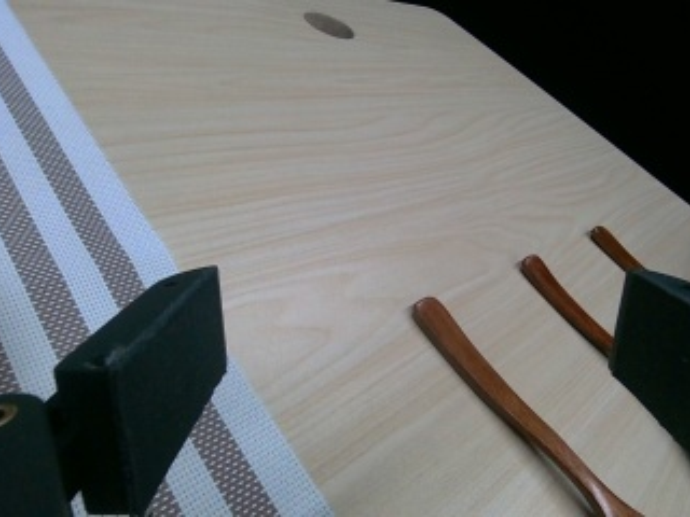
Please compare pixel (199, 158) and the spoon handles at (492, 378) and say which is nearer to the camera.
the spoon handles at (492, 378)
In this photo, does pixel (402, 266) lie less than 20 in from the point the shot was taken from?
yes
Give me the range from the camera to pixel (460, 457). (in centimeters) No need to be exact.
18 cm
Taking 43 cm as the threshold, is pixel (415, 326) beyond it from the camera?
no
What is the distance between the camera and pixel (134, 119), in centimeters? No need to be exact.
25 cm
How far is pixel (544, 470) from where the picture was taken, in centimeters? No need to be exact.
19 cm
